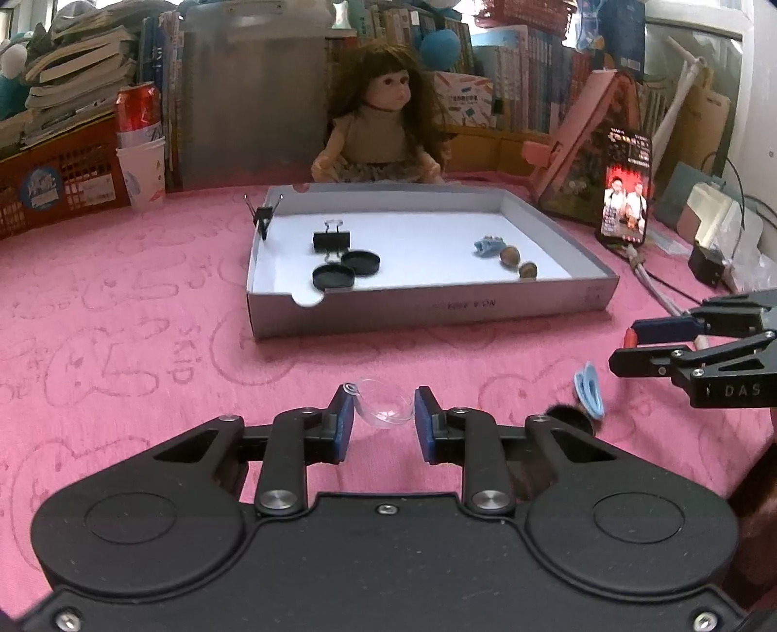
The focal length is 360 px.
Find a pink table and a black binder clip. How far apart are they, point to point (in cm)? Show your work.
Pink table: pixel (122, 341), depth ≈ 21.1 cm
Black binder clip: pixel (331, 239), depth ≈ 32.4 cm
Difference across the image ≈ 16.6 cm
Depth difference = 32.4 − 21.1 = 11.3 cm
Distance = √(difference across the image² + depth difference²) = √(16.6² + 11.3²) = 20.1 cm
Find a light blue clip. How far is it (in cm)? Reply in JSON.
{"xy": [590, 389], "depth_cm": 20.0}
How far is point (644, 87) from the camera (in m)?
0.560
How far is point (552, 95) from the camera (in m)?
0.614
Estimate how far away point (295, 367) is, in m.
0.212
